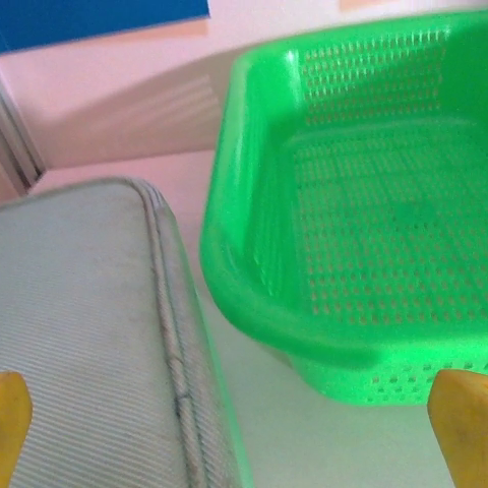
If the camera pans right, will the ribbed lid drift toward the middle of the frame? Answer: No.
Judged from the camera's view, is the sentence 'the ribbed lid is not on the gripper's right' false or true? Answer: True.
